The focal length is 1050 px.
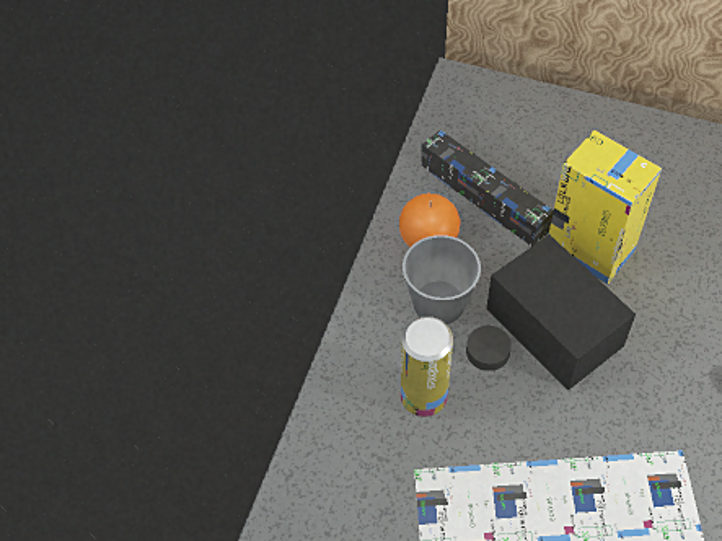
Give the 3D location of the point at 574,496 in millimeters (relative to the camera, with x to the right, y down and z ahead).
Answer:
(228, 241, 1116)

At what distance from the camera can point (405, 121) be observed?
245.4 centimetres

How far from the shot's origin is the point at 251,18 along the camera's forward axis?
2657 millimetres

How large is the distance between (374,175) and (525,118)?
96.5 centimetres

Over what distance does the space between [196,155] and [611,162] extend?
1414 mm

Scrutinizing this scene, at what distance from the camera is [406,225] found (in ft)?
4.121

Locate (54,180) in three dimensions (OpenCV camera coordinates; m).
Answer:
(-0.674, -0.202, 2.374)

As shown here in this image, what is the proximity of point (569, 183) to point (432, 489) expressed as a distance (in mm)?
374

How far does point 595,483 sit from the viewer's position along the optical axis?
1123 millimetres

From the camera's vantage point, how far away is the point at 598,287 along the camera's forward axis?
117.5 cm

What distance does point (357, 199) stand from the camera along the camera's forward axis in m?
2.326

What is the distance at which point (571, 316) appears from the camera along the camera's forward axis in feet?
3.786

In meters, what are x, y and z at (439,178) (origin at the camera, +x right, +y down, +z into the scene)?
(0.102, -0.120, 1.360)

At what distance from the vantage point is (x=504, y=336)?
1.208 metres

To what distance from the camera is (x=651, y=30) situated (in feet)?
4.645
